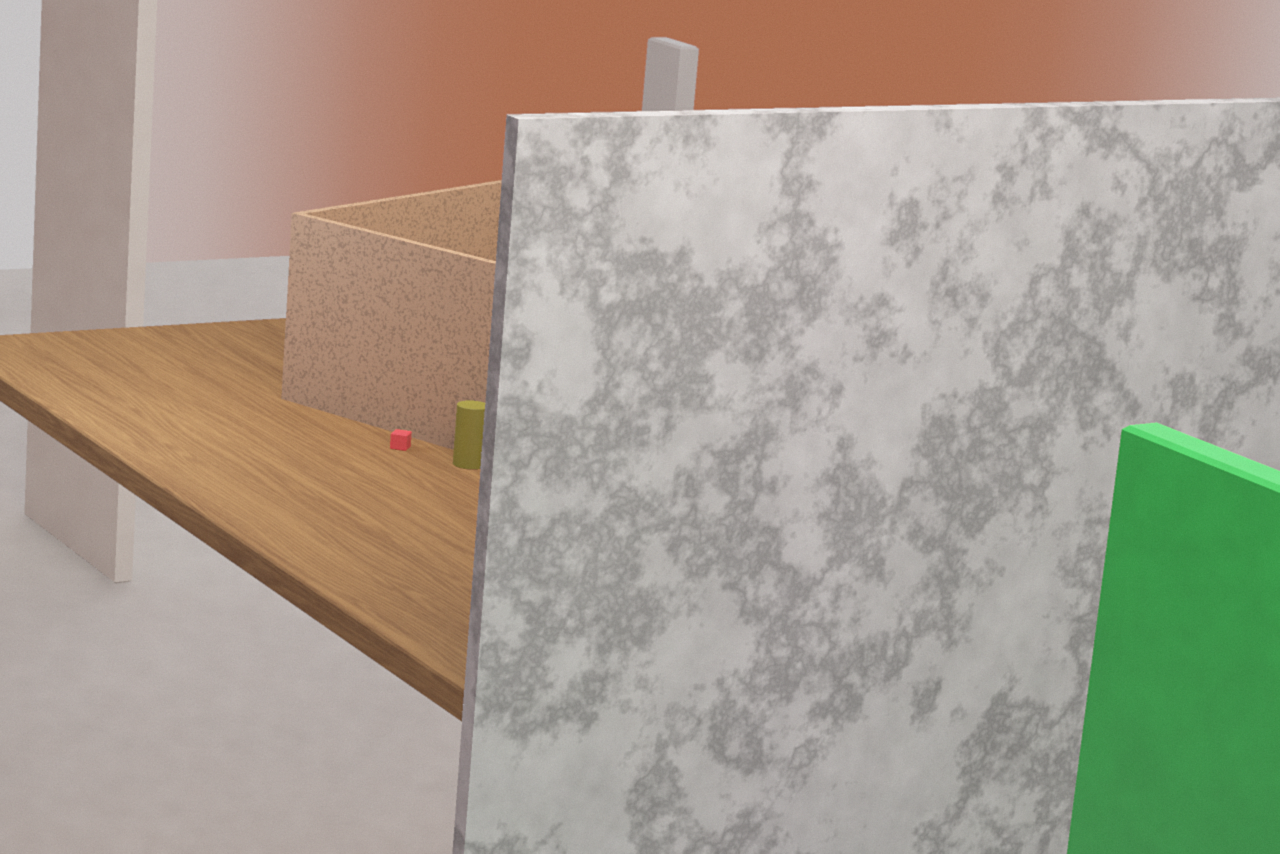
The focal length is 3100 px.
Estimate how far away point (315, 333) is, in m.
3.547
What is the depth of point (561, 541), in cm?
267.8
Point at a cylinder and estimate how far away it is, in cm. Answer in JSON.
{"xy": [468, 434], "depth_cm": 336.8}
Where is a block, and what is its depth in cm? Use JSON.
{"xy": [400, 440], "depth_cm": 342.4}
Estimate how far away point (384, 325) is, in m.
3.481
